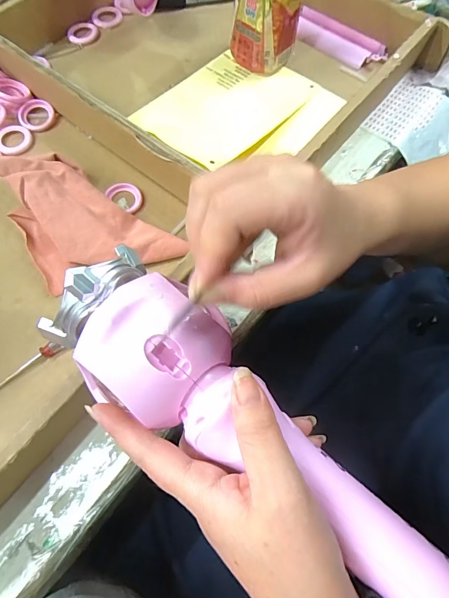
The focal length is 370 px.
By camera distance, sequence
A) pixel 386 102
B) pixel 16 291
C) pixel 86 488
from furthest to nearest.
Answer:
pixel 386 102, pixel 16 291, pixel 86 488

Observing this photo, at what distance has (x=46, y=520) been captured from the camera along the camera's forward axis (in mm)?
267

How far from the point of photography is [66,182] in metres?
0.331

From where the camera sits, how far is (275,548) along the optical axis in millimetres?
156

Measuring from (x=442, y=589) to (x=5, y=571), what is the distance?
27.1cm

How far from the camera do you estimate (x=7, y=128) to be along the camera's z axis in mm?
382

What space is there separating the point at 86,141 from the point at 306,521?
1.318 feet

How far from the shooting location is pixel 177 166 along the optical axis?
324mm

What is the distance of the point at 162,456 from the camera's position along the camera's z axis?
0.612 feet

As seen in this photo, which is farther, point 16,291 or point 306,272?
point 16,291

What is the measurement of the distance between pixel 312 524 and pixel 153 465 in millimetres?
79

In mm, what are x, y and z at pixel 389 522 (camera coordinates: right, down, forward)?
(83, 113, 185)

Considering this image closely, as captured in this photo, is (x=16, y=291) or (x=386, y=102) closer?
(x=16, y=291)

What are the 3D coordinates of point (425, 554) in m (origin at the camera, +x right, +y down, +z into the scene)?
(0.098, 0.125, 0.179)

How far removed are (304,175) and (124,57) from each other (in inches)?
15.52

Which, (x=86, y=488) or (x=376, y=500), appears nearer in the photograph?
(x=376, y=500)

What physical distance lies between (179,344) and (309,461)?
0.094 metres

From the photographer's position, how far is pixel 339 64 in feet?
1.489

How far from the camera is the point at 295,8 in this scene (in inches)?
15.13

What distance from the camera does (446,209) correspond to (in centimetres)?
28.0

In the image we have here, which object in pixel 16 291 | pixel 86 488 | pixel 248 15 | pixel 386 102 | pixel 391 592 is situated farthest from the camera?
pixel 386 102

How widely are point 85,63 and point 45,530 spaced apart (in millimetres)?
478

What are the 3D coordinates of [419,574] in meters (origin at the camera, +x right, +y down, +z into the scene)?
(0.092, 0.130, 0.172)
